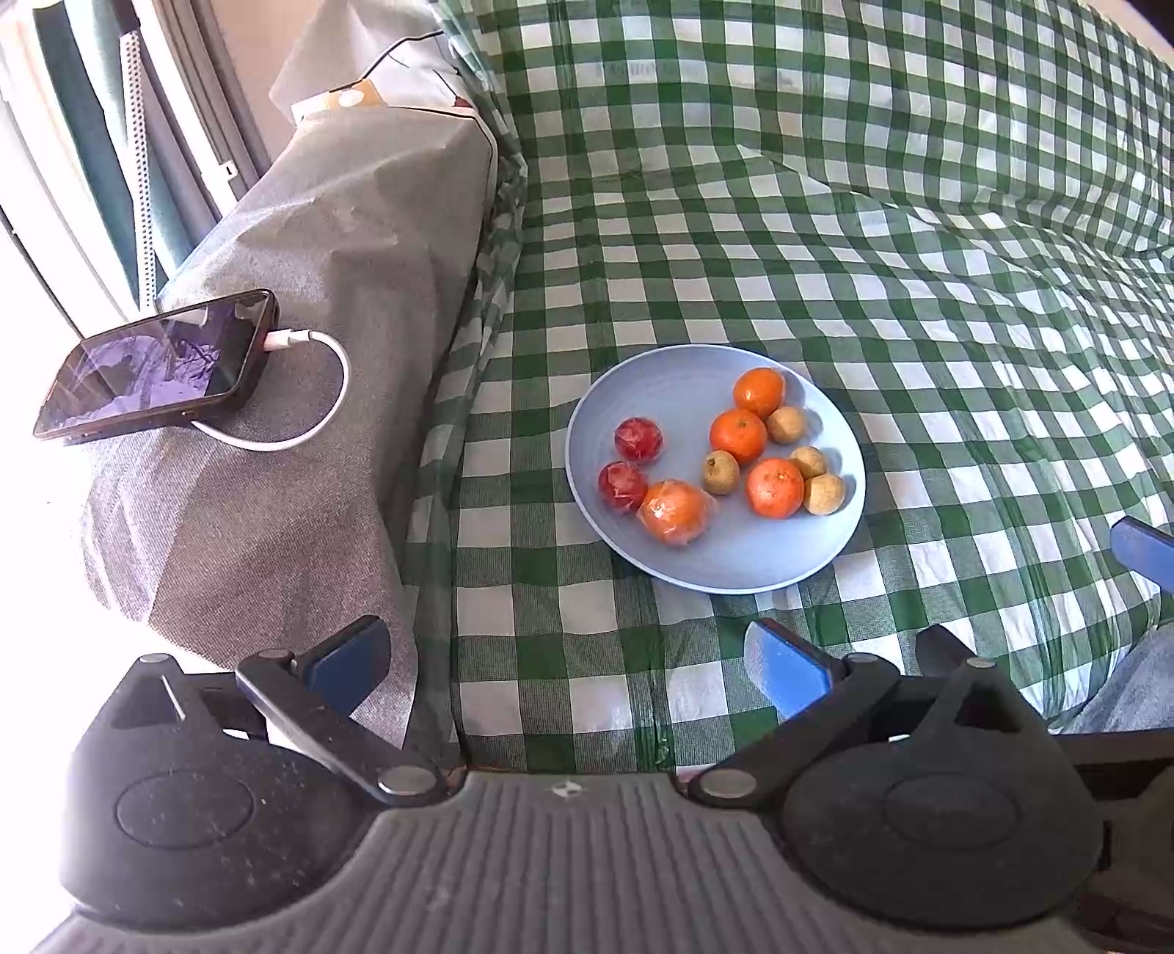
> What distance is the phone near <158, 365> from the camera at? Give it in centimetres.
About 20.6 cm from the camera.
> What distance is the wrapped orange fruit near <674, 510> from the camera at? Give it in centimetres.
About 30.1 cm from the camera.
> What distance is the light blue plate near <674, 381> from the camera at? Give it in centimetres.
About 38.4 cm from the camera.
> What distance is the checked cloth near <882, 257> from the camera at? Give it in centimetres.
About 48.1 cm from the camera.
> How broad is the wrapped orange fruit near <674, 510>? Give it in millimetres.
I'd put it at 41 mm.
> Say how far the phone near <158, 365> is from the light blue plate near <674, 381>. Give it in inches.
The distance is about 12.9 in.
